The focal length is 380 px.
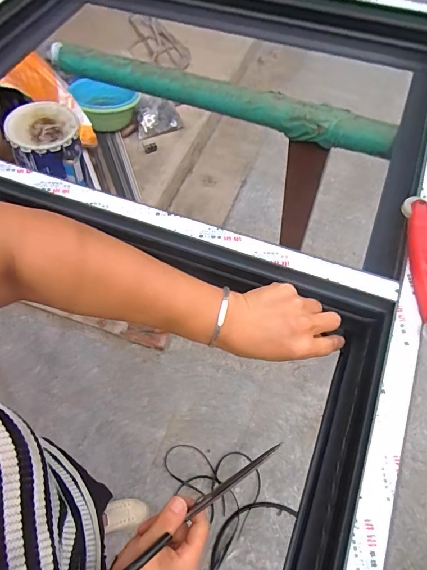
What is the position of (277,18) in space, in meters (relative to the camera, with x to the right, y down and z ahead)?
(0.114, -0.483, 0.890)

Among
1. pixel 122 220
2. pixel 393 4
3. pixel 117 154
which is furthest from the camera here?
pixel 117 154

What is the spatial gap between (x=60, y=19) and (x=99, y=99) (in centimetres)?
128.2

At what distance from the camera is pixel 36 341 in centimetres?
161.6

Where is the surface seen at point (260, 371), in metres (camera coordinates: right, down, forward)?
(0.192, 0.385, 1.578)

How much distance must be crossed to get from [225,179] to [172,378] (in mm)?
1214

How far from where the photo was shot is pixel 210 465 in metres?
1.34

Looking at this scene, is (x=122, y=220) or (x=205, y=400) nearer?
(x=122, y=220)

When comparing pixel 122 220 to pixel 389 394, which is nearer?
pixel 389 394

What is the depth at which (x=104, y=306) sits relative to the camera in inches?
13.91

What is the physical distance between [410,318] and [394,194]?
0.716 ft

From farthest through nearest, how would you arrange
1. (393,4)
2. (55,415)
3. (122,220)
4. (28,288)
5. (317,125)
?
(55,415)
(393,4)
(317,125)
(122,220)
(28,288)

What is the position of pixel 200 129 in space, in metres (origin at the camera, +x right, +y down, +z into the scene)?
(-0.088, -0.758, 2.271)

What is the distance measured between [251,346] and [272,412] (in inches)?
49.12

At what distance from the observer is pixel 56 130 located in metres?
1.69

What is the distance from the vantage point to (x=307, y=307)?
38.7 centimetres

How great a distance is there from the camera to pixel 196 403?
1.49m

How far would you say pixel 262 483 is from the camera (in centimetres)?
131.5

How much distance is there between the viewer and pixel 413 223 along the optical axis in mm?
472

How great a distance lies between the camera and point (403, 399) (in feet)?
1.12

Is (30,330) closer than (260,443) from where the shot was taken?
No

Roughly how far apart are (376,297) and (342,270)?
0.145ft

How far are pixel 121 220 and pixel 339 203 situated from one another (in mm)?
2008
